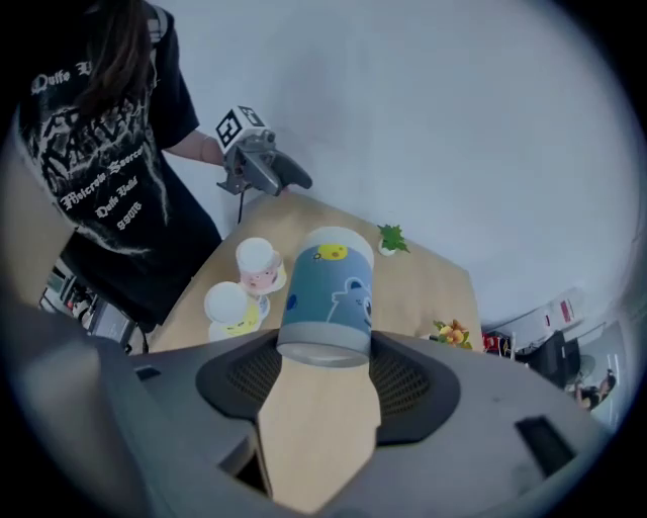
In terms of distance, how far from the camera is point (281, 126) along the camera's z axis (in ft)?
1.421

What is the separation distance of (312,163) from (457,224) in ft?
2.084

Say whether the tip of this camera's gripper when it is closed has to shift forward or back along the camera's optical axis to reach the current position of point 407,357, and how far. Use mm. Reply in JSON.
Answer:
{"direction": "back", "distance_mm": 51}

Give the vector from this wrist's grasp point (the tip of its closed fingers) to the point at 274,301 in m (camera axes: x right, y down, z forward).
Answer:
(-0.108, 0.056, 0.229)

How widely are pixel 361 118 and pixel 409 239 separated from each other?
51.8cm

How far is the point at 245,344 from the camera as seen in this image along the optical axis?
66 mm

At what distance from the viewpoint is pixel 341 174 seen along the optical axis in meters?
0.521

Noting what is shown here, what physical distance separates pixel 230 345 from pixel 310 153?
1.947ft

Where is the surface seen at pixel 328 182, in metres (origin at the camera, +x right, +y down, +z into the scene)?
(0.016, -0.282, 0.557)

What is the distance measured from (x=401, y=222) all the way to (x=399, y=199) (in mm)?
104

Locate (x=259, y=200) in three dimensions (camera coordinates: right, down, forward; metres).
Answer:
(-0.333, -0.280, 0.723)

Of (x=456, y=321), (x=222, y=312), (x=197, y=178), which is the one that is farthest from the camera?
(x=197, y=178)

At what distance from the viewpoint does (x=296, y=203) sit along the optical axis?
0.556 metres

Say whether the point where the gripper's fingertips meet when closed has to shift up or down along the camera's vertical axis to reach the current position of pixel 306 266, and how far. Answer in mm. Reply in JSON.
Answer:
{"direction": "up", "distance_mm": 46}

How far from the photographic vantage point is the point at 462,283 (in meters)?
0.543

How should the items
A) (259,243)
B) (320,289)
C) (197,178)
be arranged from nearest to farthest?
(320,289), (259,243), (197,178)

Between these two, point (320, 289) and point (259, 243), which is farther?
point (259, 243)

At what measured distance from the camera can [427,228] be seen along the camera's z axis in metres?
0.573

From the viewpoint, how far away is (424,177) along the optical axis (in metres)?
0.437

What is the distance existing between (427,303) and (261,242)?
0.520m

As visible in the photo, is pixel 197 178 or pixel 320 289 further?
pixel 197 178

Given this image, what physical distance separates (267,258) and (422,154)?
0.545 metres

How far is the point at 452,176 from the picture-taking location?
39.5cm

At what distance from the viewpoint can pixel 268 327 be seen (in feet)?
0.985

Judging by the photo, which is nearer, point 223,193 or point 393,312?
point 393,312

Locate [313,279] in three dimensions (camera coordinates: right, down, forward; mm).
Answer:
(-6, 14, 86)

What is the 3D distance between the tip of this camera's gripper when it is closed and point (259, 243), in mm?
163
